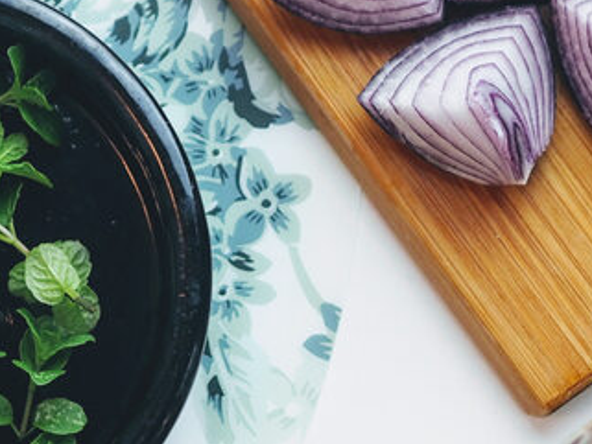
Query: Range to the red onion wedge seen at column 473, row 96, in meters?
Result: 0.513 meters
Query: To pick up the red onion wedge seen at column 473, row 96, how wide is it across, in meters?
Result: 0.042 meters
